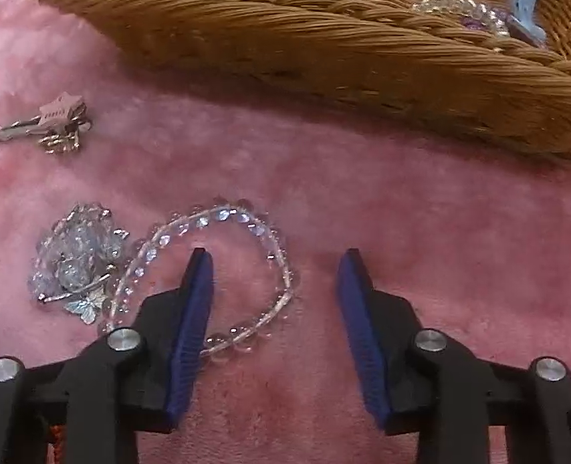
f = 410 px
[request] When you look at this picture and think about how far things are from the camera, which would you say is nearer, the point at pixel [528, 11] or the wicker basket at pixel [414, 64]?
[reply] wicker basket
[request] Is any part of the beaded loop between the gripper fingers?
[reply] Yes, part of the clear beaded loop is between the two fingers.
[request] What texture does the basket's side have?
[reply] woven, ridged wicker
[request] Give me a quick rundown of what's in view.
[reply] A black gripper with blue finger pads is over a fuzzy pink surface, with a clear beaded bracelet near the left finger. To the left are a bunched-up beaded piece with a butterfly charm and a metal item with a pink star. A brown wicker basket with some beaded items inside sits along the top.
